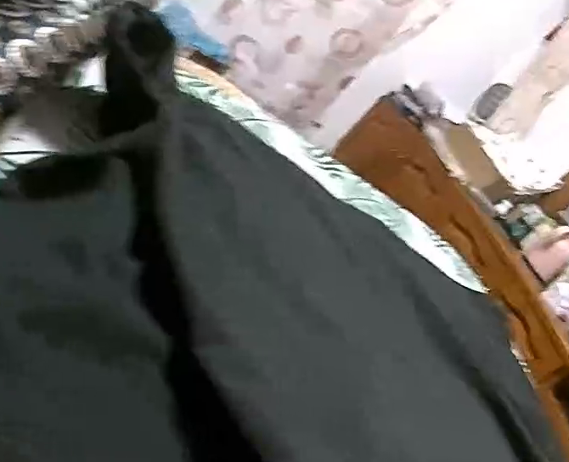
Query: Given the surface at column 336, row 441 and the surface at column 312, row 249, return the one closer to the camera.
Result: The surface at column 336, row 441, I think.
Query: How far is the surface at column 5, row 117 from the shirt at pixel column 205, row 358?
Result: ~10.3 cm
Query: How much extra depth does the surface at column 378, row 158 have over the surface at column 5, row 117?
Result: It's 213.8 cm deeper.
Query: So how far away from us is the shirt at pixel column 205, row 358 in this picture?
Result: It's roughly 15.9 cm from the lens.
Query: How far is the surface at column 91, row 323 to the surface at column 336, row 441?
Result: I'd say 10.2 cm.
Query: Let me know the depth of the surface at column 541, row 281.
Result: It's roughly 178.1 cm from the lens.
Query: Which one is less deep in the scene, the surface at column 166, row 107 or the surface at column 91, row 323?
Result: It looks like the surface at column 91, row 323 is nearer.
